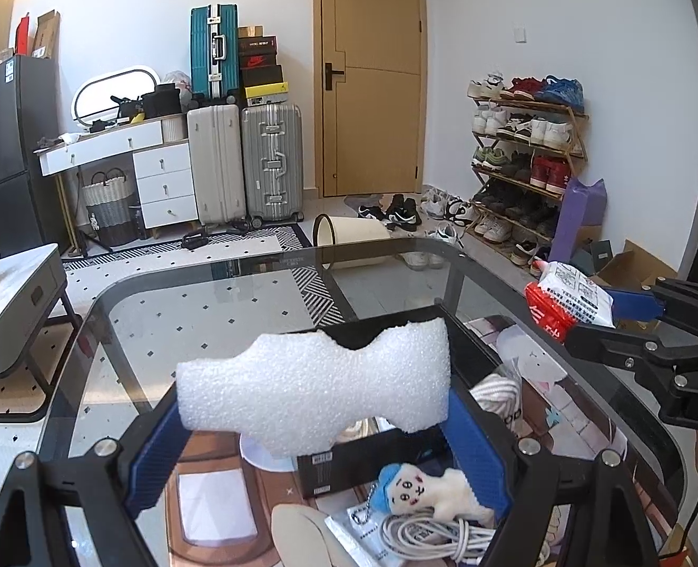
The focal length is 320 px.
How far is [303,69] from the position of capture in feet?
6.255

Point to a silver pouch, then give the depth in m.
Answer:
(374,545), 0.167 m

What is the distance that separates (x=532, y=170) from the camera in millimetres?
1373

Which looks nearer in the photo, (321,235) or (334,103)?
(321,235)

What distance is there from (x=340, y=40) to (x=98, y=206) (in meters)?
1.996

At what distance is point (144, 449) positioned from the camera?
0.062m

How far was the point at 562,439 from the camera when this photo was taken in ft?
0.804

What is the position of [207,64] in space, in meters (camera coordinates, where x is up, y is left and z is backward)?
(1.212, 0.736, -1.346)

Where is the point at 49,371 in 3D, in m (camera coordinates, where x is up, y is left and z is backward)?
(-0.306, 1.036, -0.735)

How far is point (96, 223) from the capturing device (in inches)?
61.98

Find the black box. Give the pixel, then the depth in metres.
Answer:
(473, 346), 0.269 metres

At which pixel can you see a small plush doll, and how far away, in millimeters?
(425,488), 177 millimeters

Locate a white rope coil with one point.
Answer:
[497,392]

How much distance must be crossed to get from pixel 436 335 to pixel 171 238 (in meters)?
1.984

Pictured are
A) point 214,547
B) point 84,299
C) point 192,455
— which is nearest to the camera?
point 214,547

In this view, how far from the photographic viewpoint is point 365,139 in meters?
2.338

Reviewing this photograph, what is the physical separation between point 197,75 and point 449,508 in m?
1.968

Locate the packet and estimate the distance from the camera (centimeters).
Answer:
[569,303], 13.8 centimeters

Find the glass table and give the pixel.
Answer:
[215, 277]

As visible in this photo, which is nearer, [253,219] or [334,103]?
[253,219]

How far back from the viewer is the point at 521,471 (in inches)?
2.53

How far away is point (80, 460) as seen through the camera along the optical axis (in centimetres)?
5.0

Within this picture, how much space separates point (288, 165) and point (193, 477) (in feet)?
5.830
